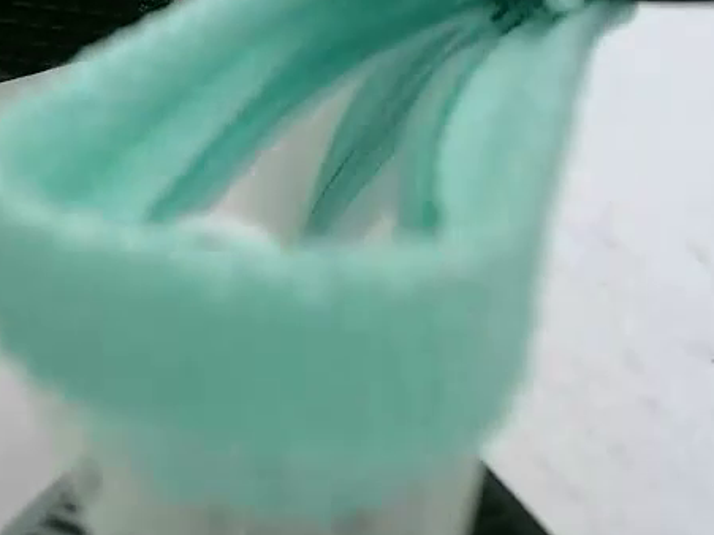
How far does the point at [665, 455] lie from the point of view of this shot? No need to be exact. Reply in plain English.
From the lens, the point at [665, 455] is about 25 centimeters away.

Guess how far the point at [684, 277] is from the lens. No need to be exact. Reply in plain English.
The distance from the camera to the point at [684, 277] is 29 centimeters.

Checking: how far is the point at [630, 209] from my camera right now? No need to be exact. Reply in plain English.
The point at [630, 209] lies at roughly 31 centimeters from the camera.

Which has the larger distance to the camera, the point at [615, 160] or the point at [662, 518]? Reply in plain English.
Comparing how far the point at [615, 160] and the point at [662, 518] are from the camera, the farther is the point at [615, 160].

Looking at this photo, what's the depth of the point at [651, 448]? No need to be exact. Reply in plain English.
The point at [651, 448] sits 25 centimeters from the camera.

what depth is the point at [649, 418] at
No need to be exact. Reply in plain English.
The picture puts the point at [649, 418] at a depth of 25 centimeters.

